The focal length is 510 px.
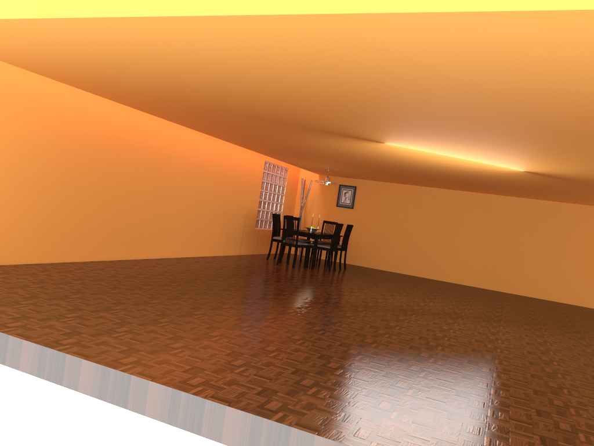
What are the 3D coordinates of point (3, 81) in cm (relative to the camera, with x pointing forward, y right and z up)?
(452, -258, 125)

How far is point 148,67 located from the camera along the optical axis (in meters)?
3.51

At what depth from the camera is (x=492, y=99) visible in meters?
3.06

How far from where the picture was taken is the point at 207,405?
229cm

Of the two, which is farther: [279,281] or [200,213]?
[200,213]

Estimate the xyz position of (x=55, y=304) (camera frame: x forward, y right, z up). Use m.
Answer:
(3.61, -1.69, -0.57)

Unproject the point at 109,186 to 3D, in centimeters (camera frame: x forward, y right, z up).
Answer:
(586, -214, 41)

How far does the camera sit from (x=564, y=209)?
29.2ft

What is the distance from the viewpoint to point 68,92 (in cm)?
517

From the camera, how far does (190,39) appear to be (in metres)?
2.75

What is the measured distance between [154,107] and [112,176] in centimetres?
115

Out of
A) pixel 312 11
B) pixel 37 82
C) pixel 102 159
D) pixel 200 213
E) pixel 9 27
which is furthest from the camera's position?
pixel 200 213

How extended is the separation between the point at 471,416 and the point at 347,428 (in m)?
0.76

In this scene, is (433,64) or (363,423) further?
(433,64)

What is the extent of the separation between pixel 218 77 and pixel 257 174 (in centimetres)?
558

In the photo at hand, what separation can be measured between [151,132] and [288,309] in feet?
10.2

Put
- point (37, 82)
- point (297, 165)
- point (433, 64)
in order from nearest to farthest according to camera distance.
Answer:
point (433, 64), point (37, 82), point (297, 165)

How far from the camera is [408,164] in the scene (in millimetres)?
6789

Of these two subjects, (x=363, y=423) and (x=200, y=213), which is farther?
(x=200, y=213)

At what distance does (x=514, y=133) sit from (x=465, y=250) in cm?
588

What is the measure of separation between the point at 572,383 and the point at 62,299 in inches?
144

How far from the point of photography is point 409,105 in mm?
3515

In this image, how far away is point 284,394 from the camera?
8.17 feet
